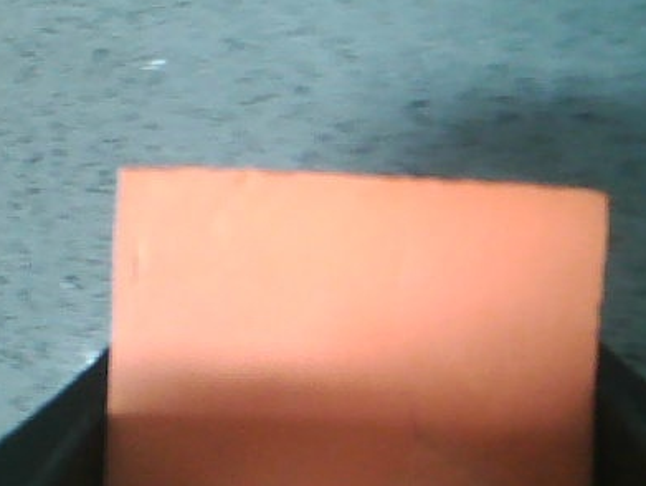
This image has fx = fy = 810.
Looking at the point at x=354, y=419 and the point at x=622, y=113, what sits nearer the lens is the point at x=354, y=419.
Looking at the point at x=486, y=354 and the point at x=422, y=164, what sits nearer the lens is the point at x=486, y=354.
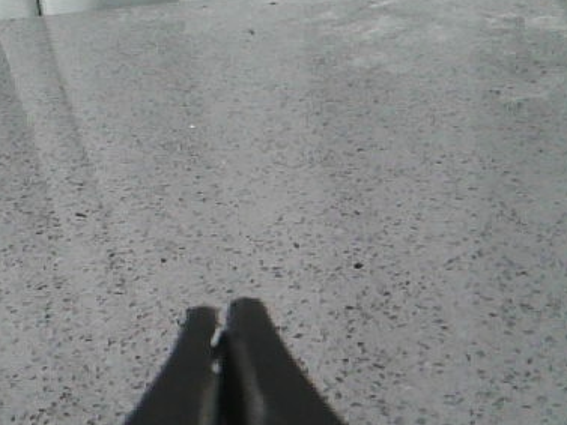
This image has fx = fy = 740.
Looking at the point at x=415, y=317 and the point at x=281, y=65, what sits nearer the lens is the point at x=415, y=317.
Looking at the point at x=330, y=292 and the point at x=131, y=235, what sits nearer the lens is the point at x=330, y=292.
